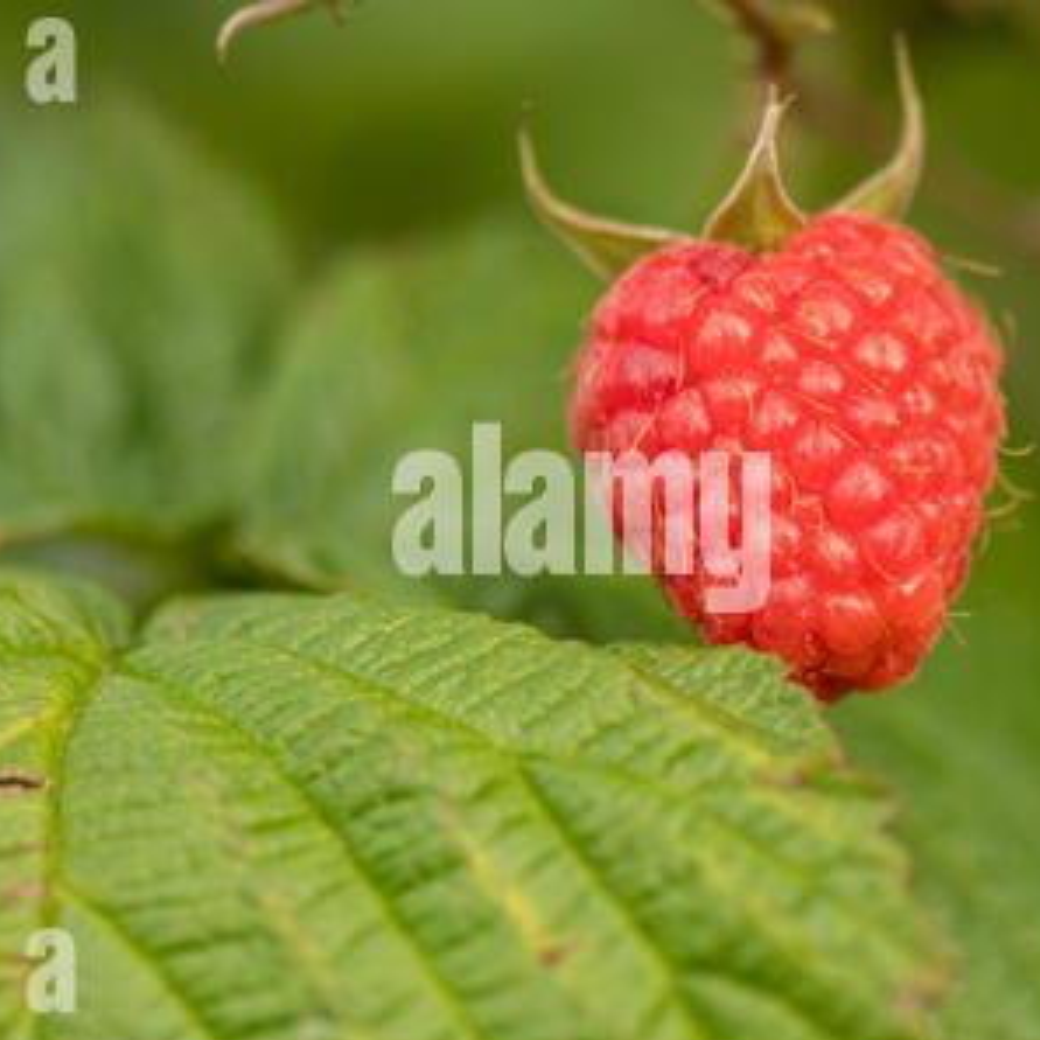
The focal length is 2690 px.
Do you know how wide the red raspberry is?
1.9 cm
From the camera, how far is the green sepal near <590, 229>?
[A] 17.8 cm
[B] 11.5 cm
B
